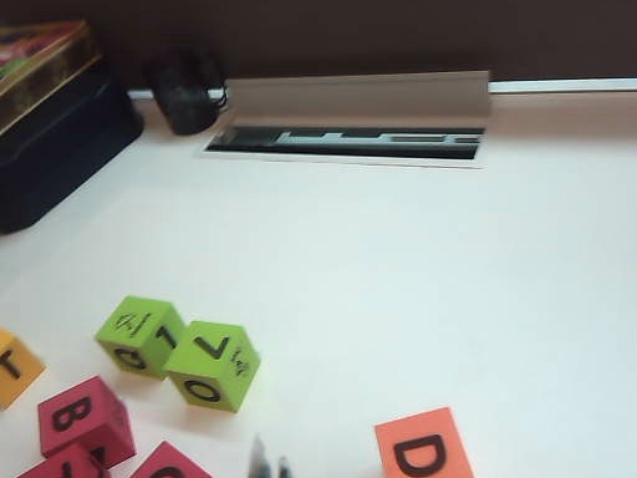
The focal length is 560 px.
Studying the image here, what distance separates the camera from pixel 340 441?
1.365 ft

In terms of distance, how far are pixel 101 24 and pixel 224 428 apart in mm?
681

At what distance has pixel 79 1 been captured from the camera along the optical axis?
0.855 metres

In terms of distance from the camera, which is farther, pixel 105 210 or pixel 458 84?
pixel 105 210

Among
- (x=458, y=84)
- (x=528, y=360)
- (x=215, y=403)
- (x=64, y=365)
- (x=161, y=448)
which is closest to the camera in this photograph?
(x=161, y=448)

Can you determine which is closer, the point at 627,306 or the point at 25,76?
the point at 627,306

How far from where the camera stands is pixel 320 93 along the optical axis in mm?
768

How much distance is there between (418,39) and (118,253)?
0.438 metres

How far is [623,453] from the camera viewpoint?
0.362m

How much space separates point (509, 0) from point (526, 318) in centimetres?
36.3

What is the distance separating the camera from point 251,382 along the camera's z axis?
47.6 cm

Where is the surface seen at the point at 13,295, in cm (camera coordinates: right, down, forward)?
(-34.7, 6.5, 64.8)

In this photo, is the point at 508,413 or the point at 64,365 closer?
the point at 508,413

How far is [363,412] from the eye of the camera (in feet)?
1.409

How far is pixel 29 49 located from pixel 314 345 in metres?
0.659

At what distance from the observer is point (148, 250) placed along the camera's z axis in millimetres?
651

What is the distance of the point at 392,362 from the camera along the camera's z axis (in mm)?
457

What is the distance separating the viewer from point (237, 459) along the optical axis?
426 millimetres

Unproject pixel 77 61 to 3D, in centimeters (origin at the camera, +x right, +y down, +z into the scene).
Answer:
(-36.0, -26.5, 86.6)

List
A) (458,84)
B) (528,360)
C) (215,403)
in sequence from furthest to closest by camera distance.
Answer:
(458,84) > (215,403) > (528,360)

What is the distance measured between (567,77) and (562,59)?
0.025 meters

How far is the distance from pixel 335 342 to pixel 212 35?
520 millimetres

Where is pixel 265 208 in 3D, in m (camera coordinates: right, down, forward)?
(-0.061, -0.035, 0.660)
